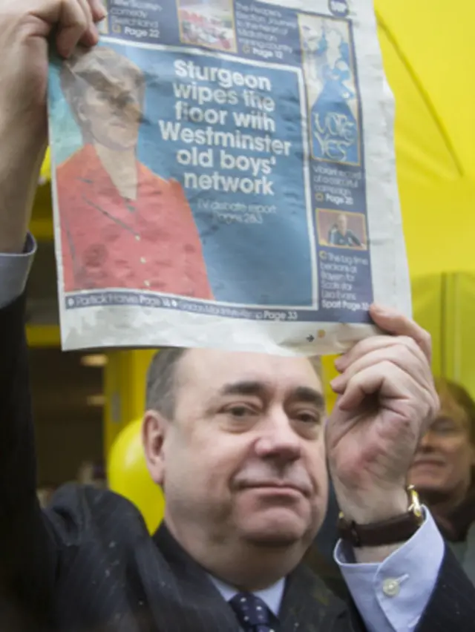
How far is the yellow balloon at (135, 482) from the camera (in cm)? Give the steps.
Endpoints: (123, 428), (153, 533)
Actual size ≈ 20.0 cm
Size in pixels = √((153 - 123)² + (533 - 428)²) = 109 px
Focal length ≈ 940 px
Depth = focal length × actual size / size in pixels = 940 × 20.0 / 109 = 172.5 cm
